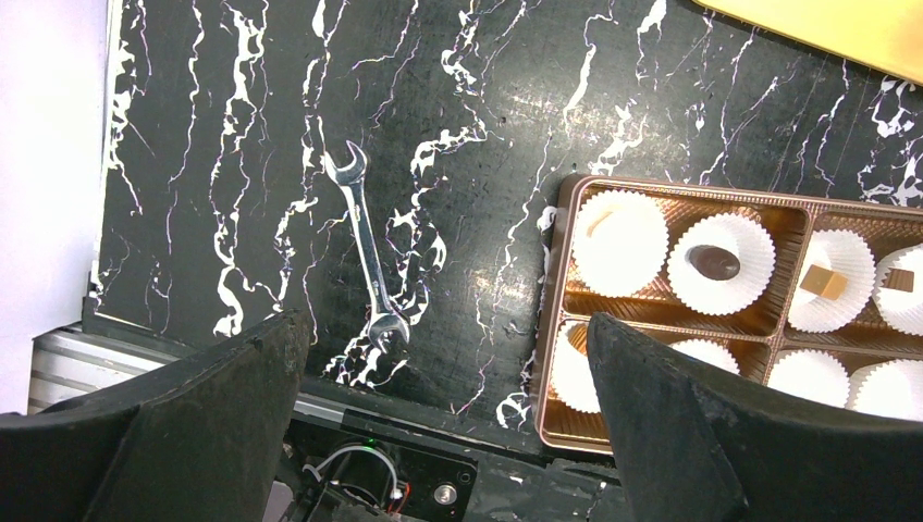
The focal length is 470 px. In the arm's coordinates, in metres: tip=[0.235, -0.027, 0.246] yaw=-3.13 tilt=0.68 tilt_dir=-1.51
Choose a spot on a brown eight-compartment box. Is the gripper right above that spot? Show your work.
Brown eight-compartment box: at (754, 332)
Spot straight below the gripper: (461, 232)
Offset right in the image ≈ 0.212 m
Offset up in the image ≈ -0.066 m
Image right, in the arm's axes = (cos(yaw), sin(yaw)) = (cos(-3.13), sin(-3.13)) = (-1.000, -0.012)
Image up, in the arm's axes = (-sin(yaw), cos(yaw)) = (0.012, -1.000)
Move = offset right × image right + offset up × image up = 0.212 × (-1.000, -0.012) + (-0.066) × (0.012, -1.000) = (-0.213, 0.063) m
Target = tip + move = (0.235, -0.027) + (-0.213, 0.063) = (0.022, 0.036) m
Distance to move = √((-0.213)² + 0.063²) = 0.222 m
Lined up (within 0.02 m)? 0.222 ≥ 0.02, so no
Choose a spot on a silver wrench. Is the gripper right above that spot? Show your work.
Silver wrench: at (385, 321)
Spot straight below the gripper: (461, 232)
Offset right in the image ≈ -0.064 m
Offset up in the image ≈ -0.076 m
Image right, in the arm's axes = (cos(yaw), sin(yaw)) = (cos(-3.13), sin(-3.13)) = (-1.000, -0.012)
Image up, in the arm's axes = (-sin(yaw), cos(yaw)) = (0.012, -1.000)
Move = offset right × image right + offset up × image up = -0.064 × (-1.000, -0.012) + (-0.076) × (0.012, -1.000) = (0.063, 0.077) m
Target = tip + move = (0.235, -0.027) + (0.063, 0.077) = (0.298, 0.050) m
Distance to move = √(0.063² + 0.077²) = 0.099 m
Lined up (within 0.02 m)? 0.099 ≥ 0.02, so no
